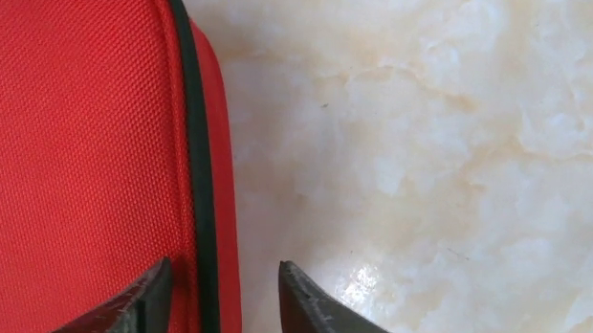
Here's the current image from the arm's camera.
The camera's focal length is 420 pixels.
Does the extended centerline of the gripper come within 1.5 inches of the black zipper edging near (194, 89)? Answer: No
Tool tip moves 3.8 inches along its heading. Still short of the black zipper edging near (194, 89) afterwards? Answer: No
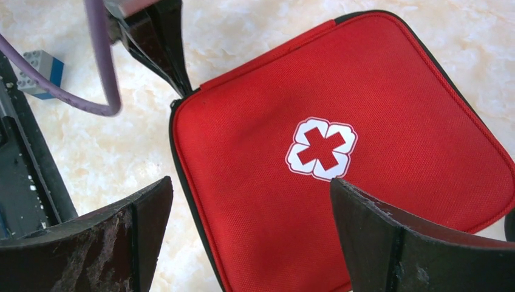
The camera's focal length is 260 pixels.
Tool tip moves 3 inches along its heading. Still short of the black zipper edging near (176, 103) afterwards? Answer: Yes
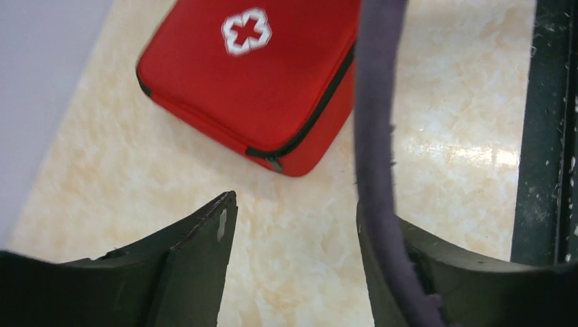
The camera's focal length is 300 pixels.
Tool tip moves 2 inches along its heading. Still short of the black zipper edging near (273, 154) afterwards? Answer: Yes
